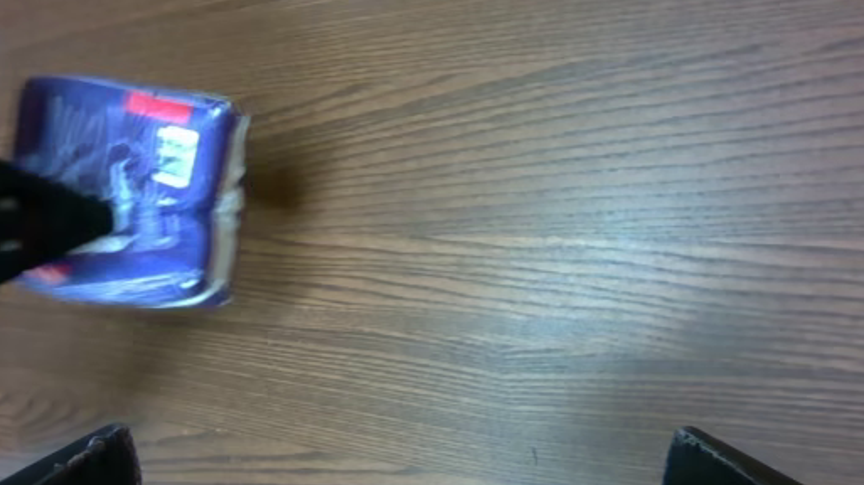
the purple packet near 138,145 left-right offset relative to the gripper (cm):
15.0 left
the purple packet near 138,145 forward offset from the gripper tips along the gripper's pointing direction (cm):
23.6
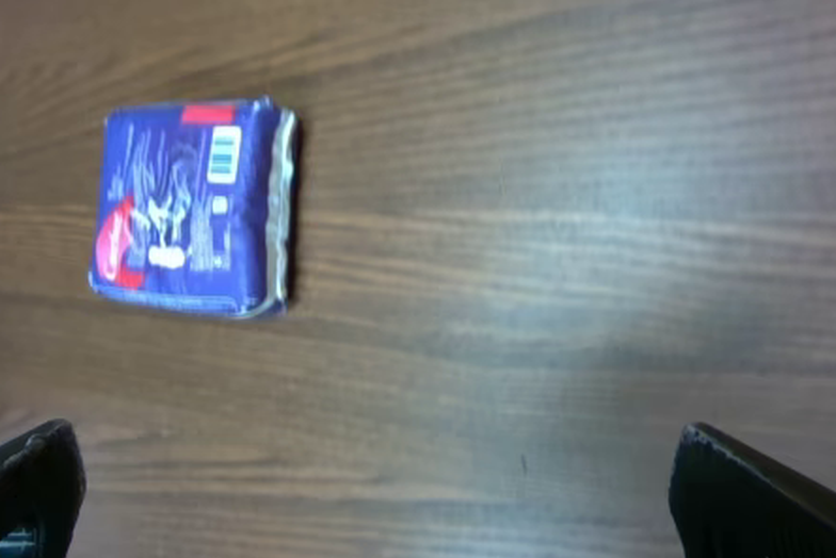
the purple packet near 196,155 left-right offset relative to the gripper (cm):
10.9 left
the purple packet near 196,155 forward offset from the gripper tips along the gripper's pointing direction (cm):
28.5
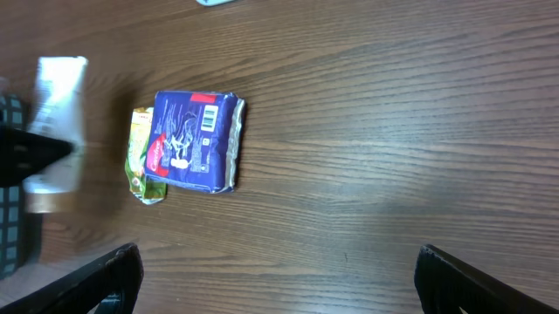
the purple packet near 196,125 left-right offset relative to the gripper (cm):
10.5 left
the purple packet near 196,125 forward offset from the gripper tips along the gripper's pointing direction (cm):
27.6
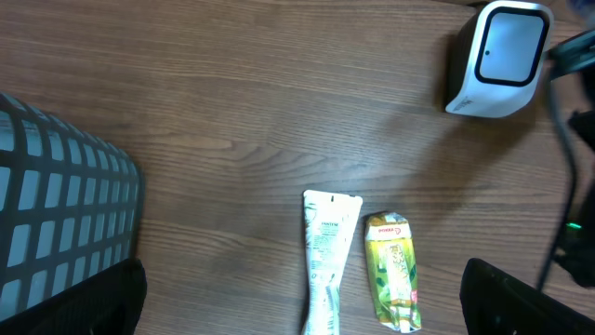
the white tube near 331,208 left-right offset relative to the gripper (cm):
4.2 right
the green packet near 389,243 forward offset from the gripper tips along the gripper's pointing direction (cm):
22.0
